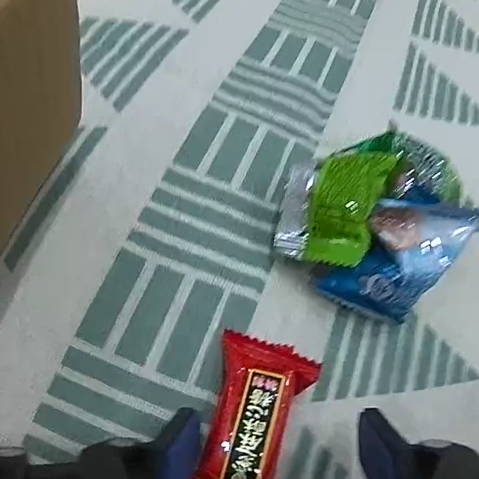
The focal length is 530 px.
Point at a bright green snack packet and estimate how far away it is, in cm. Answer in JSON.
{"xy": [350, 185], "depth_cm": 18.2}
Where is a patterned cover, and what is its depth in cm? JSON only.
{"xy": [268, 18], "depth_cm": 25.9}
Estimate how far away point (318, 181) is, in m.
0.182
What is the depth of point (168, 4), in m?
0.240
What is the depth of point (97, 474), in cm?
8.4
